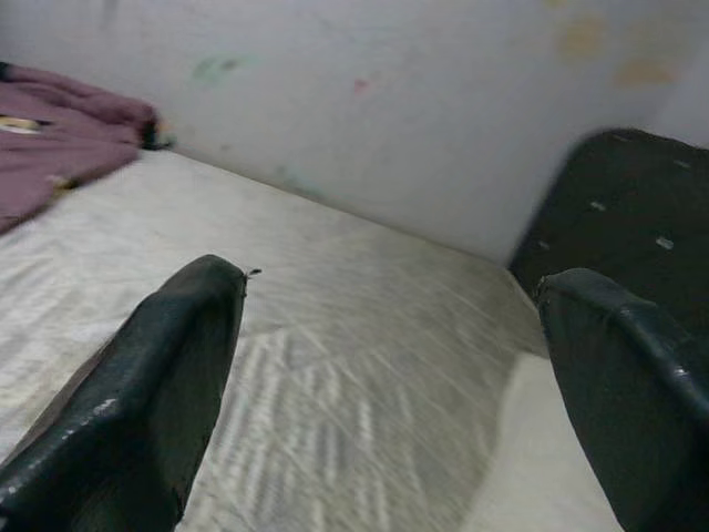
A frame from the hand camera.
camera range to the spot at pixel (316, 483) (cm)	55.0
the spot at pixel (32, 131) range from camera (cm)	107.7
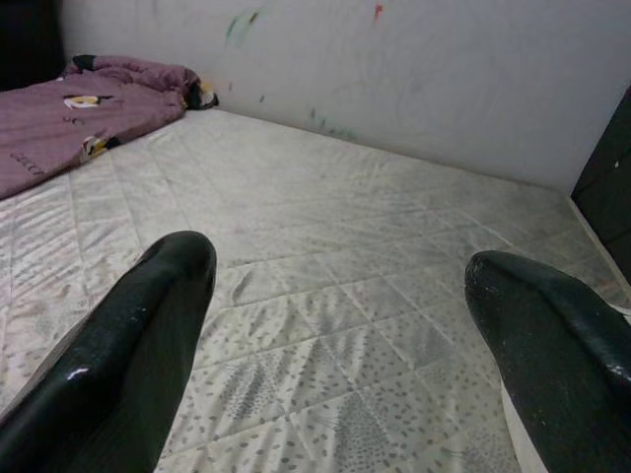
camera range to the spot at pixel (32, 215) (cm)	73.6
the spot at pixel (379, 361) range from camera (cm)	57.0
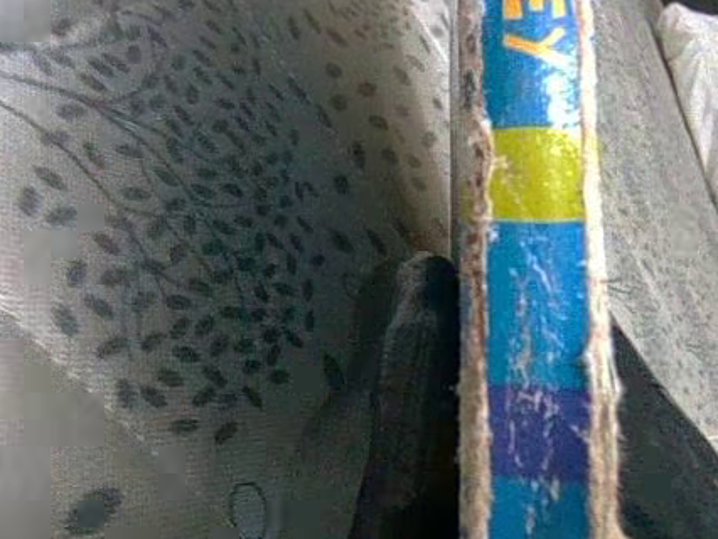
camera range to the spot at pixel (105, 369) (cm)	10.0
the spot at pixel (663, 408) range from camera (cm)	6.7
